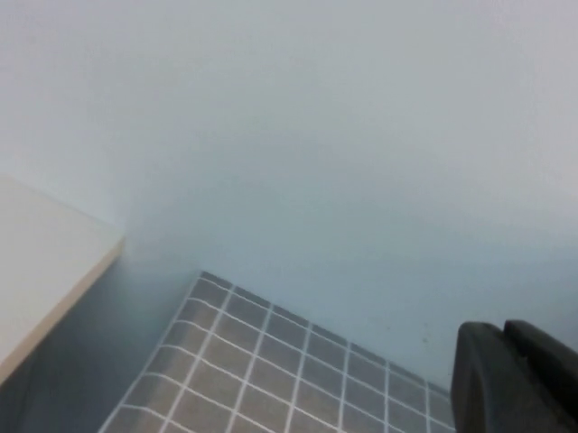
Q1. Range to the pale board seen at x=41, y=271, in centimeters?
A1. 55 centimeters

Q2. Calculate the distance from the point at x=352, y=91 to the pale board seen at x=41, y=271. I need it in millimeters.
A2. 353 millimeters

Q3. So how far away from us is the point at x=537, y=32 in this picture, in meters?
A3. 0.47 meters

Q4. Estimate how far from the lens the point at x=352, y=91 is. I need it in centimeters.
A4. 52 centimeters

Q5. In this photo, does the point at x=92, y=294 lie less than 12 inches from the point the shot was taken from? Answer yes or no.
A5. no

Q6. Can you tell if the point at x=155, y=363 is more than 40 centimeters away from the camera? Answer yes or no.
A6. yes

